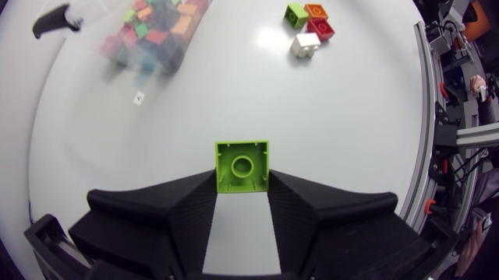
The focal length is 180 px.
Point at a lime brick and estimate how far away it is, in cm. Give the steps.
Pixel: (242, 165)
Opposite edges: (241, 141), (242, 192)
Span in the image = sqrt((242 - 241)^2 + (192 - 141)^2) = 51 px
True span ≈ 3.1 cm
Distance = focal length * true span / span in the image = 180 * 3.1 / 51 = 10.9 cm
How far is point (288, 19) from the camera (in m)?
0.241
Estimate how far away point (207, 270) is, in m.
0.196
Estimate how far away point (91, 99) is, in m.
0.223
